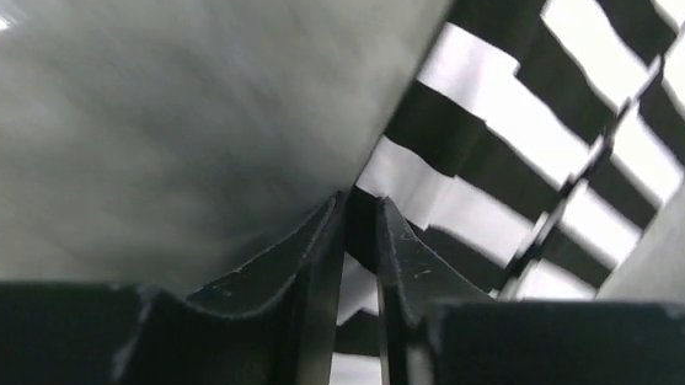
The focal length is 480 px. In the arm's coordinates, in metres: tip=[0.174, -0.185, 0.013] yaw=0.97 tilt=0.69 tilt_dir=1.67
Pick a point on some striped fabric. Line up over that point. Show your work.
Striped fabric: pixel (604, 43)
Where the gripper would land: (353, 201)
Error right in the image ≈ 0.102 m
Error up in the image ≈ 0.038 m
Image right, in the arm's axes = (cos(yaw), sin(yaw)) = (cos(0.97), sin(0.97)) = (0.565, 0.825)
Image up, in the arm's axes = (-sin(yaw), cos(yaw)) = (-0.825, 0.565)
Move = error right × image right + error up × image up = 0.102 × (0.565, 0.825) + 0.038 × (-0.825, 0.565) = (0.026, 0.106) m
Goal = tip + move = (0.174, -0.185) + (0.026, 0.106) = (0.200, -0.079) m
Length of the move = √(0.026² + 0.106²) = 0.109 m
Lined up to begin with (within 0.02 m)? 0.109 ≥ 0.02, so no
